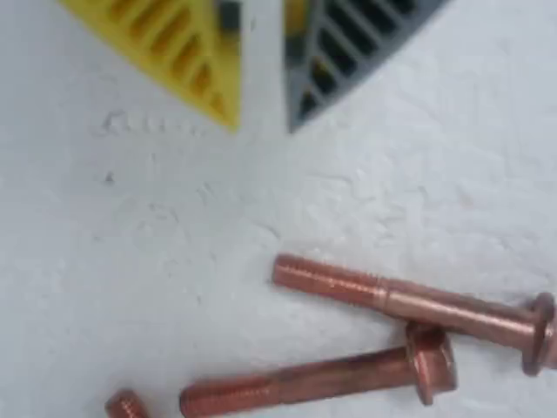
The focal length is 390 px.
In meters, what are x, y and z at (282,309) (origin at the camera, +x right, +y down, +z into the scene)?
(0.006, 0.050, 0.186)

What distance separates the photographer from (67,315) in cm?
19.1

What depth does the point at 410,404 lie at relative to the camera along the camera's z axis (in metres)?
0.172

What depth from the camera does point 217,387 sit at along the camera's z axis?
0.175m

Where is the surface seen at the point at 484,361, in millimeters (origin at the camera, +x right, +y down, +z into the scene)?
(93, 68, 172)

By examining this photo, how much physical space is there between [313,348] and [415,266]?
0.059 m

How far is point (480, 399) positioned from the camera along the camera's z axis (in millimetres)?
169

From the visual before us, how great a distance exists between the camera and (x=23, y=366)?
185mm

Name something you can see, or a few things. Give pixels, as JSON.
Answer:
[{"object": "bolts", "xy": [409, 300]}]

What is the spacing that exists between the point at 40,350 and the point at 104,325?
31 millimetres

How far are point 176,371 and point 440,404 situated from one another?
4.66 inches

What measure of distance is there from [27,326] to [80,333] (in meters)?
0.026

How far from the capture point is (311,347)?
18.1cm

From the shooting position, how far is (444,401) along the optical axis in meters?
0.170

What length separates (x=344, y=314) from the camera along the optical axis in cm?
18.3
